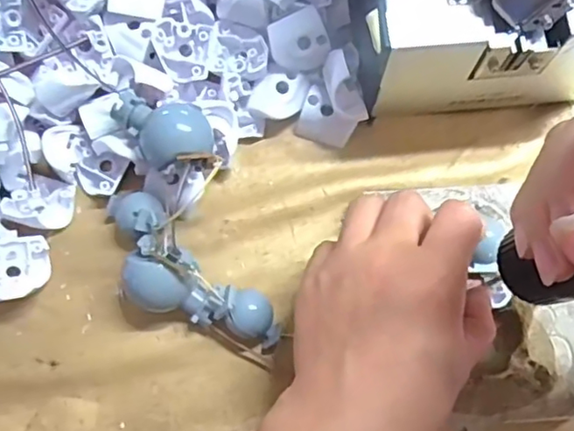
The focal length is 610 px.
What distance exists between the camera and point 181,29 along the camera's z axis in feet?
1.114

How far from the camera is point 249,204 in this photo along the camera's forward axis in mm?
338

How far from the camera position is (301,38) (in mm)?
330

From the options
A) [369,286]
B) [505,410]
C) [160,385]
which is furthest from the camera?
[160,385]

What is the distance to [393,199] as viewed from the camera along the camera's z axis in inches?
10.47

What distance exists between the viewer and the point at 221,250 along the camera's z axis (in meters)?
0.328

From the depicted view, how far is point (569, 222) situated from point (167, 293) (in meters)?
0.198

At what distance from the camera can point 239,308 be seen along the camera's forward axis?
0.983 feet

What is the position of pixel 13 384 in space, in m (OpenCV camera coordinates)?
(-0.141, 0.087, 0.312)

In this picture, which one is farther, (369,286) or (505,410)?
(505,410)

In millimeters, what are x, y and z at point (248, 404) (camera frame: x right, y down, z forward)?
(-20, 95, 305)

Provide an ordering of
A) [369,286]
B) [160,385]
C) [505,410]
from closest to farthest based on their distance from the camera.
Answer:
[369,286]
[505,410]
[160,385]

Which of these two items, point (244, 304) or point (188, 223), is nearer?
point (244, 304)

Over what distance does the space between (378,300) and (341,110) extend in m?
0.131

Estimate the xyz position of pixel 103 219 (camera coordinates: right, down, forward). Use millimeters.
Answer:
(-101, 2, 336)

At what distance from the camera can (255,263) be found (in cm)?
32.7

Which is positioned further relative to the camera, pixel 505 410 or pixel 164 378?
pixel 164 378

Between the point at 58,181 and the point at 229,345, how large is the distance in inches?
5.18

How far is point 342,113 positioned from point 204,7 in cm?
10.3

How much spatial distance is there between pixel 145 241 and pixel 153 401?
8.2 cm

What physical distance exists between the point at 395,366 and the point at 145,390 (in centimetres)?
14.9

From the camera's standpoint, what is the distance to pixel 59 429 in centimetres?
30.7

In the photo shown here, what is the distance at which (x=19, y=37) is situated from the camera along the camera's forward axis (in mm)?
318
